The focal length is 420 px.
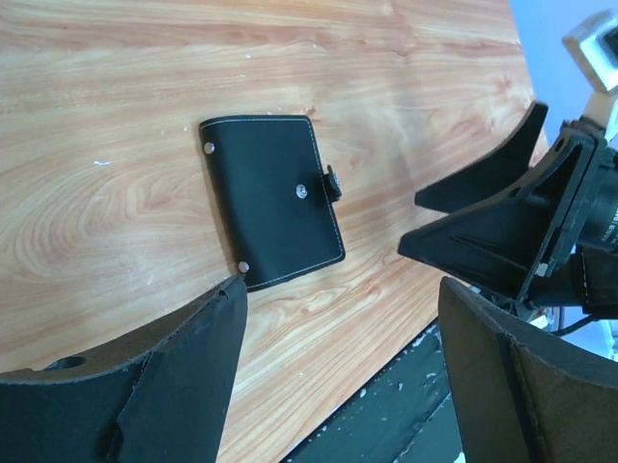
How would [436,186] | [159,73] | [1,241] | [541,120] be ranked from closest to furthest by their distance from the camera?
[1,241] < [159,73] < [541,120] < [436,186]

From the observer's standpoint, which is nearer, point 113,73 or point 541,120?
point 113,73

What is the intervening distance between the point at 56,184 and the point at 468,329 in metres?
0.194

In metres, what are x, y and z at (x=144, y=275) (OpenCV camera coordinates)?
(-0.085, 0.023, 0.225)

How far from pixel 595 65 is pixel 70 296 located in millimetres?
295

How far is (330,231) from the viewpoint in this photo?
28.9 cm

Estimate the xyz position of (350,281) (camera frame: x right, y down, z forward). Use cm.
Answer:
(3.2, 3.8, 31.9)

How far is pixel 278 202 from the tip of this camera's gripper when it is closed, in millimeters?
125

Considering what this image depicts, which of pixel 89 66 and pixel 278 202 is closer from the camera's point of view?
pixel 89 66

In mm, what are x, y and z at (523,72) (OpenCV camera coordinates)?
(337, -249, 626)

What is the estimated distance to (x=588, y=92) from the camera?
628 mm

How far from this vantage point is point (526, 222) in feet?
0.734

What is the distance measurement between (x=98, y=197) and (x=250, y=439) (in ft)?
0.525

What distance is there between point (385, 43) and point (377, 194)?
0.154 metres

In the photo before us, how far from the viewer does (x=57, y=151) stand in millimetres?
209

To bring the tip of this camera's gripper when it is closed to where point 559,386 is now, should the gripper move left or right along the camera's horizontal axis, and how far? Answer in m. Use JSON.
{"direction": "right", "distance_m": 0.028}

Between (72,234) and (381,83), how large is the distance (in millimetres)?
286

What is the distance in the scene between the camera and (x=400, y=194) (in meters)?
0.375

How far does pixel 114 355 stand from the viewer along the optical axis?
80mm

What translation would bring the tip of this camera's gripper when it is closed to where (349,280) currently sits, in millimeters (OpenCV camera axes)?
(19, 18, 170)

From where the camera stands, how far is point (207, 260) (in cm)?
24.8

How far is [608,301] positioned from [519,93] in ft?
1.140

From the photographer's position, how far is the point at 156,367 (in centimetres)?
8.0

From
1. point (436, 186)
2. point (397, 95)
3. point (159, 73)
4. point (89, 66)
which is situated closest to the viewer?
point (89, 66)

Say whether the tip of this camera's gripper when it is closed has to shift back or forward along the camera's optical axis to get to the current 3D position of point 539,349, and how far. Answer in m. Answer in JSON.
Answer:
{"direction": "back", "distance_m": 0.069}

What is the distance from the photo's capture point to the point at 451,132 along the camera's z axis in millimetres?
451

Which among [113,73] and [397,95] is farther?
[397,95]
